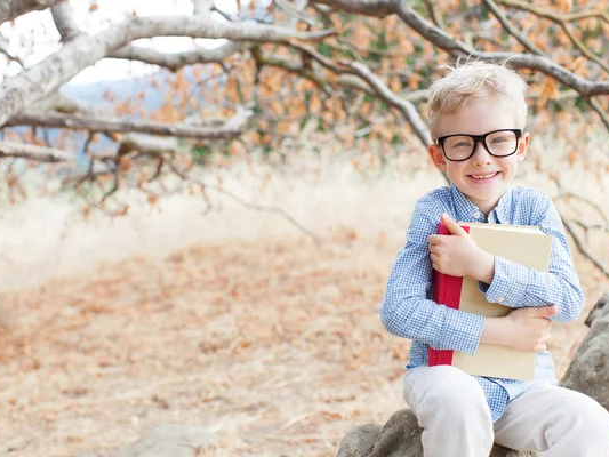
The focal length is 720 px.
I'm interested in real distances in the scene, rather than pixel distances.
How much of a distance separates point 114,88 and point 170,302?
2305 millimetres

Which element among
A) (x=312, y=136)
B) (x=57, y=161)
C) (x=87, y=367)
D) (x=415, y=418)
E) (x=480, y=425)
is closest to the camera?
(x=480, y=425)

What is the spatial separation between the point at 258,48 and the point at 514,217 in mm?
3711

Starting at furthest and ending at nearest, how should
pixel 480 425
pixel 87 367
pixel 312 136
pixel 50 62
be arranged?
1. pixel 312 136
2. pixel 87 367
3. pixel 50 62
4. pixel 480 425

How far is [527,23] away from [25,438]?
485cm

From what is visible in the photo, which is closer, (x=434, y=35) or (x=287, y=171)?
(x=434, y=35)

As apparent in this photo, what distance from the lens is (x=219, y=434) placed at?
3.67m

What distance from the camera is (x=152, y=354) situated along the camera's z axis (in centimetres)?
543

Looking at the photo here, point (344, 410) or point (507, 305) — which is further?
point (344, 410)

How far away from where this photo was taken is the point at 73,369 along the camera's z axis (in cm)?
518

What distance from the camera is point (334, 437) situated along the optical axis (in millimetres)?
3575

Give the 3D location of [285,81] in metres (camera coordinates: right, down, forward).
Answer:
(-0.20, -1.52, 7.40)

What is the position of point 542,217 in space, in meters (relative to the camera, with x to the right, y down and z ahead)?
(0.67, -0.03, 2.01)

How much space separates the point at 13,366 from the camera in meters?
5.30

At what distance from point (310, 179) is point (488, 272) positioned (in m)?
8.39

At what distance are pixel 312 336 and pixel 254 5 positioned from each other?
2.56 meters

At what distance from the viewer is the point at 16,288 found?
7596mm

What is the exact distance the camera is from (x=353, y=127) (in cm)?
758

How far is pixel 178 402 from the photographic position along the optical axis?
441 centimetres

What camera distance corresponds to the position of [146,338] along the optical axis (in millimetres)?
5830

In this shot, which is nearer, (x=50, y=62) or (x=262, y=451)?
(x=50, y=62)

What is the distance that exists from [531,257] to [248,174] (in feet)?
28.9

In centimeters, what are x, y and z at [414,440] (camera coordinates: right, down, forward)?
(33, 65, 218)
